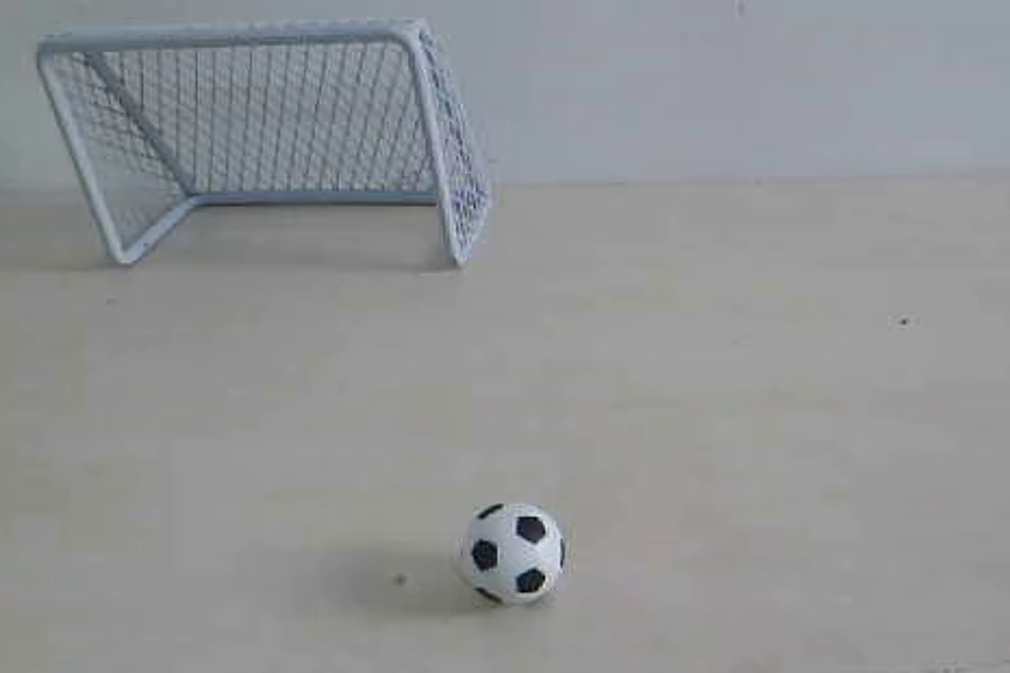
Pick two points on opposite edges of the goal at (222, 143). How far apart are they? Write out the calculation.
Real span ≈ 21.7 cm
Edges: (64, 143), (476, 143)
Apparent span = 476 - 64 = 412 px
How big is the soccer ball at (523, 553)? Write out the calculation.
Real span ≈ 3.7 cm
Edges: (459, 553), (567, 553)
Apparent span = 567 - 459 = 108 px
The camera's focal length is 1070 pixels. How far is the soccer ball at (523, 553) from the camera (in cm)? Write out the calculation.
Distance = focal length × real span / apparent span = 1070 × 3.7 / 108 = 36.7 cm
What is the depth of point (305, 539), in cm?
41.6
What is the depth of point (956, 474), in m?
0.42
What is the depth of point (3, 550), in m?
0.42
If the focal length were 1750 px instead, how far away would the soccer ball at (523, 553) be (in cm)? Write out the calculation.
Distance = focal length × real span / apparent span = 1750 × 3.7 / 108 = 60.0 cm
